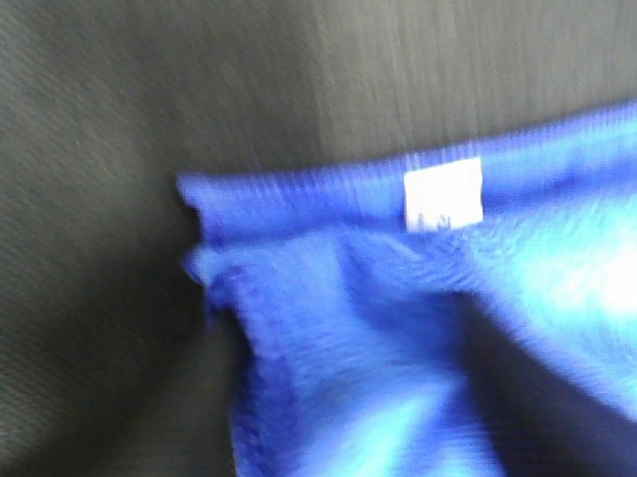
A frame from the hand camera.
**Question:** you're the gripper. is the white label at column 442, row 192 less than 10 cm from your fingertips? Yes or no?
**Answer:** yes

